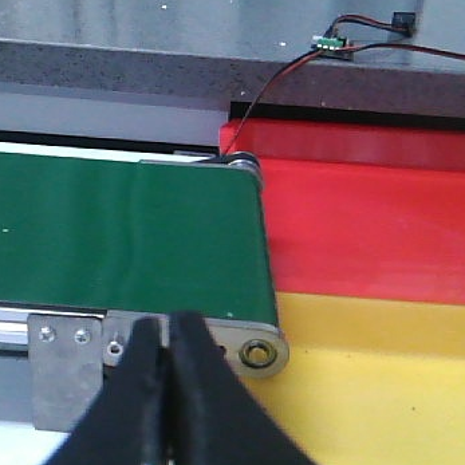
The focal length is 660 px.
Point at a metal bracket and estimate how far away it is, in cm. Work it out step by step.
Pixel: (66, 359)
Opposite edges: (32, 372), (102, 372)
Apparent span = 102 - 32 = 70 px
Physical span ≈ 3.2 cm
Depth = focal length × physical span / apparent span = 660 × 3.2 / 70 = 30.2 cm
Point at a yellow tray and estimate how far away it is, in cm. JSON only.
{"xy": [450, 413], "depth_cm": 33.5}
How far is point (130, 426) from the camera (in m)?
0.079
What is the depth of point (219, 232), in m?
0.351
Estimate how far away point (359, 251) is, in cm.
46.3
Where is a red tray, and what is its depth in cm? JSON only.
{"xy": [438, 216], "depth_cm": 51.1}
